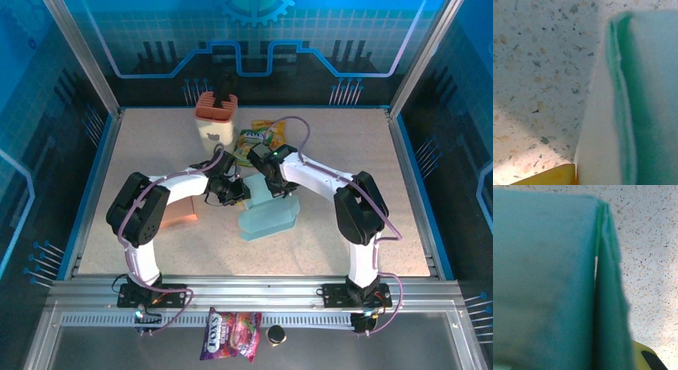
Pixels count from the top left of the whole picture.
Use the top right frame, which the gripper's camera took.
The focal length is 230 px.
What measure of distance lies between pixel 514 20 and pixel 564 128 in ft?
0.17

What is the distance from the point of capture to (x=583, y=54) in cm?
10.0

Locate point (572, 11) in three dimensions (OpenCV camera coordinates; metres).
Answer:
(-0.005, -0.032, 0.090)

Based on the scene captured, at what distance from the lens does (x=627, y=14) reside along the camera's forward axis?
10.7cm

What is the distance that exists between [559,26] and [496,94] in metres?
0.04

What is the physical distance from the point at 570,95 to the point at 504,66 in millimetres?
33

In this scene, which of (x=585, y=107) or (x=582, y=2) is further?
(x=585, y=107)

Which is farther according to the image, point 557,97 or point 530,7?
point 557,97

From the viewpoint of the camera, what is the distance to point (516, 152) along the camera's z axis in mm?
98

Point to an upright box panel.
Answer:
(600, 158)

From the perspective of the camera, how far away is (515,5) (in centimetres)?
7.7

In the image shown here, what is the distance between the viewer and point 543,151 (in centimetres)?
10.6

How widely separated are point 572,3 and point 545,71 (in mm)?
28

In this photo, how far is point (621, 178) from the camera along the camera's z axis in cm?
7.7

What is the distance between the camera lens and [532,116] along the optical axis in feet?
0.32

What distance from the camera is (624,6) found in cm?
10.4

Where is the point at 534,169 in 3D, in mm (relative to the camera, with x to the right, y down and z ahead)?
(-24, 36, 107)

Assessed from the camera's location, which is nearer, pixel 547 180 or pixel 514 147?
pixel 547 180
